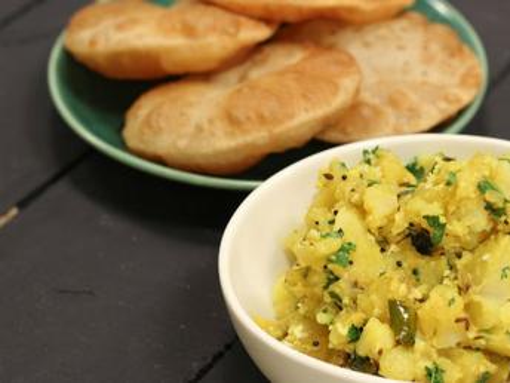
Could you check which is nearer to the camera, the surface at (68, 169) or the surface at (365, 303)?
In the depth comparison of the surface at (68, 169) and the surface at (365, 303), the closer one is the surface at (365, 303).
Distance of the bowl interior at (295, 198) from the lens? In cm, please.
Relative to the camera, the bowl interior at (295, 198) sits at a depth of 55.7 centimeters.
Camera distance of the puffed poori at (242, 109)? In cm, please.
In camera coordinates, the puffed poori at (242, 109) has a depth of 62.6 centimeters.
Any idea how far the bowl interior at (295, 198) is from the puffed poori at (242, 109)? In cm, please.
The bowl interior at (295, 198) and the puffed poori at (242, 109) sit about 8.4 centimeters from each other.
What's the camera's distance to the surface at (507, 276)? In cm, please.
The camera is separated from the surface at (507, 276) by 47.3 centimeters.
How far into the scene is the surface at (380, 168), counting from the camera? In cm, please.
The surface at (380, 168) lies at roughly 52.4 centimeters from the camera.
